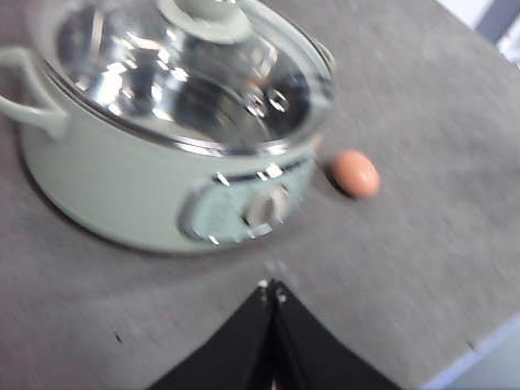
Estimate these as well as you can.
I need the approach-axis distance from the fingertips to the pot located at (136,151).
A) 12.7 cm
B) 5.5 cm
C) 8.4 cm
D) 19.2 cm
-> D
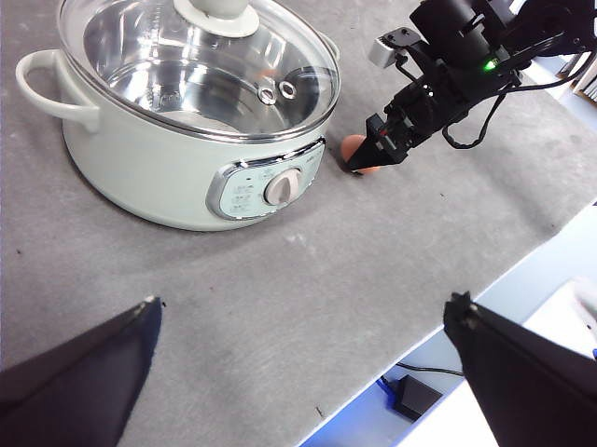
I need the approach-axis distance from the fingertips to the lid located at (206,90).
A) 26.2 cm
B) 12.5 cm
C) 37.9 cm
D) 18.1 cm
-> C
